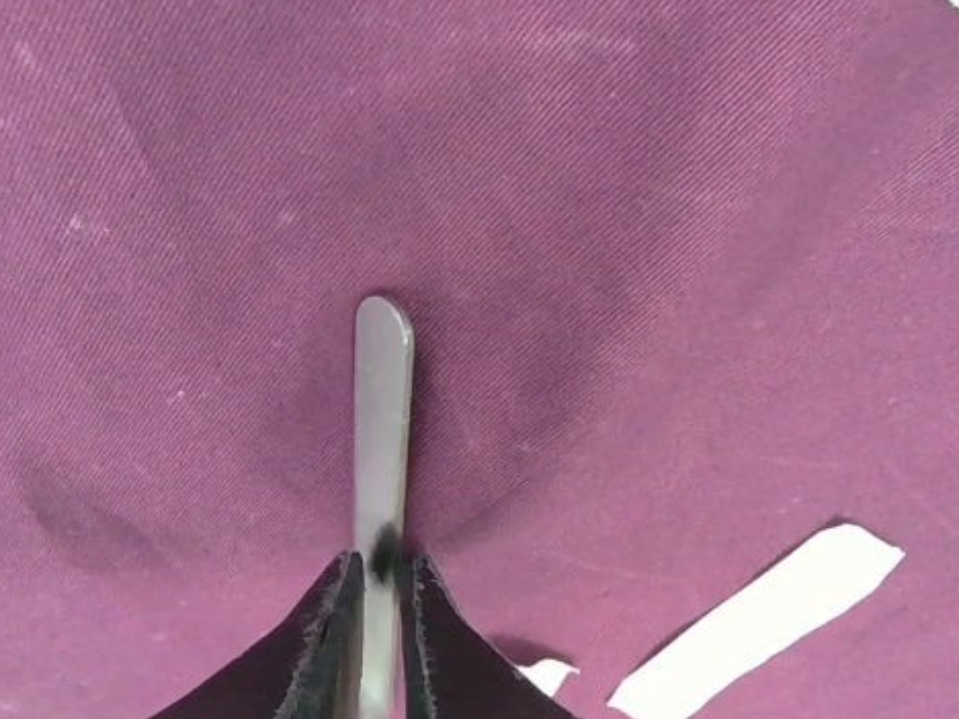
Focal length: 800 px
which way to nudge the arm for the maroon cloth at (70, 240), left or right Answer: left
How far ahead of the fingertips is the tweezers at (386, 414), measured along the gripper's pointing direction, in centimeters? Answer: 1.0 cm
what sideways move puts the gripper in line with the tweezers at (386, 414), in centimeters? Answer: right 0.1 cm
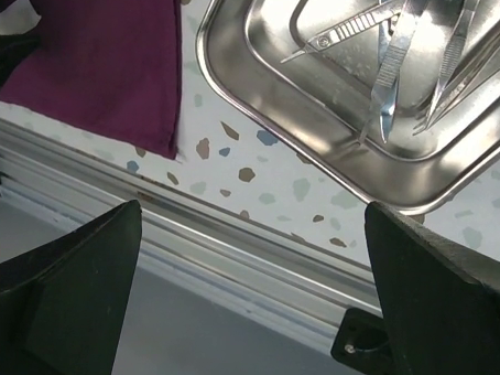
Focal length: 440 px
which way to nudge the arm for the tray at (281, 124), left or right Answer: right
How far ahead of the fingertips is the tray at (281, 124), measured along the gripper's pointing direction, in centimeters? Answer: 10.2 cm
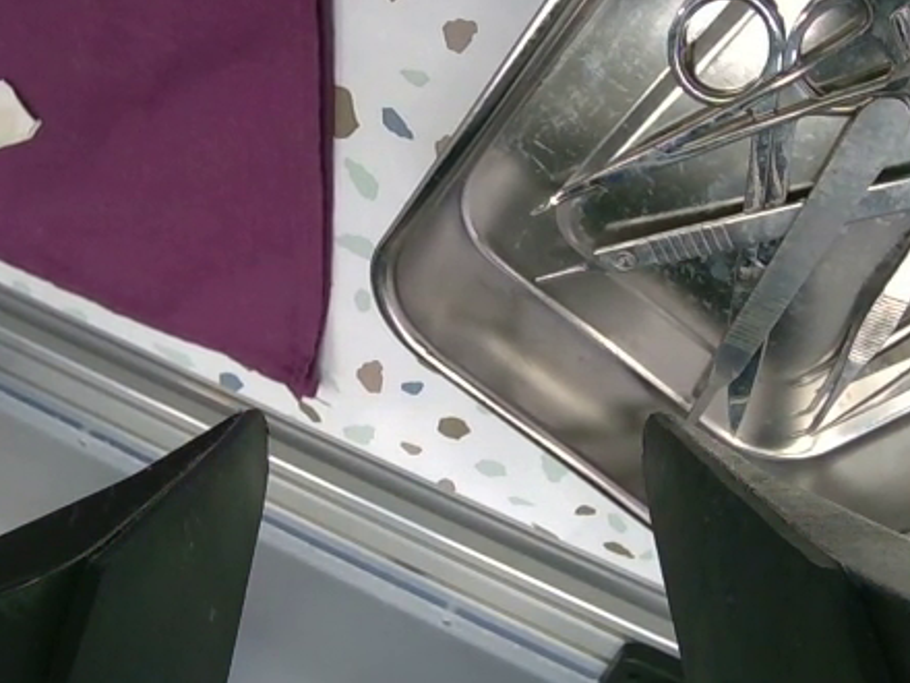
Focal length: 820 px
which way to nudge the arm for the tray at (497, 261), left or right Answer: right
How far ahead of the fingertips is the tray at (497, 261), measured along the gripper's pointing direction, in centimeters? Answer: 10.3 cm
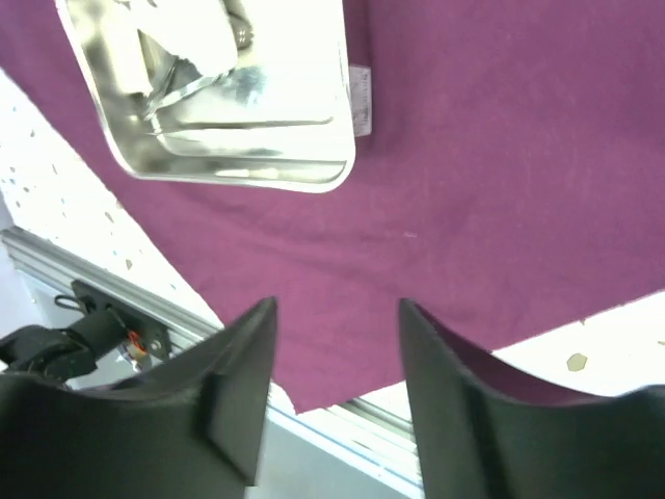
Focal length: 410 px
which way to nudge the arm for the cloth at (499, 187), left or right Answer: right
How far ahead of the fingertips is the cloth at (499, 187), measured along the gripper's pointing direction, in centimeters? Answer: 10.9 cm
